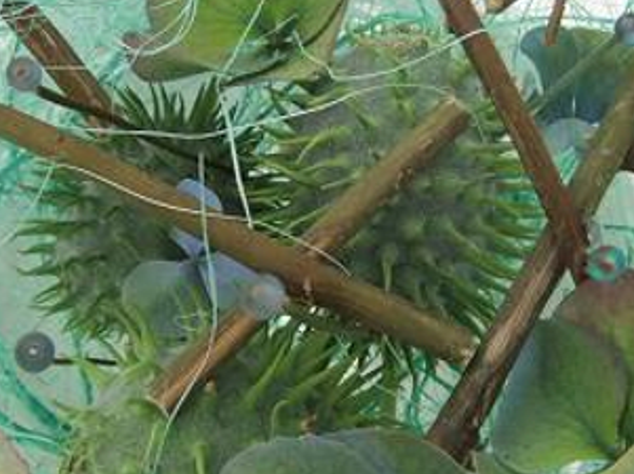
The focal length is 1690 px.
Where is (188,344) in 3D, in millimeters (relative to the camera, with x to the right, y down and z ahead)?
(-15, 13, 202)

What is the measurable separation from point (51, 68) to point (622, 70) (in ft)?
0.26

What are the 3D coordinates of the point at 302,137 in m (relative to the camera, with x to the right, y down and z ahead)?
(0.00, -0.01, 0.22)

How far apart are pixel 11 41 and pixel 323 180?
0.31 feet

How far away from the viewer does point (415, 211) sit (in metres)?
0.21

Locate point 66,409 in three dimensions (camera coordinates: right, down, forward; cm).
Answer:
(-3, 2, 21)

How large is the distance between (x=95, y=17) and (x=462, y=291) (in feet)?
0.29

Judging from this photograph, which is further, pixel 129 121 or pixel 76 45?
pixel 76 45

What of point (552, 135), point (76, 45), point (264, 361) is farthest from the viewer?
point (76, 45)

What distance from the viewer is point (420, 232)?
0.21m

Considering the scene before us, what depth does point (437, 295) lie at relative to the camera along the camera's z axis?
22 centimetres

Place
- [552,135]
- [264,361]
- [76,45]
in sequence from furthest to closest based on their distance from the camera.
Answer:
[76,45] > [552,135] > [264,361]

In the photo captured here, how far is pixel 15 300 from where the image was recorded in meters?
0.33

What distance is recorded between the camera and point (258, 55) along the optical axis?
8.1 inches

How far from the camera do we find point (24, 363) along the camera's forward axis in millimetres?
230

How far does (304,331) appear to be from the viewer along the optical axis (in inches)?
8.6

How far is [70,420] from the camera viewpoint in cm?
21

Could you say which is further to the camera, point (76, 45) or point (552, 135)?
point (76, 45)

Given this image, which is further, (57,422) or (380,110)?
(57,422)

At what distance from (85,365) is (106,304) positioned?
0.09ft

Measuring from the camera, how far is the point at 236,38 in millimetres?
207

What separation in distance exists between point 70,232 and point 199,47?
5 cm

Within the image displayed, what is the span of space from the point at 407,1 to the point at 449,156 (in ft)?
0.38
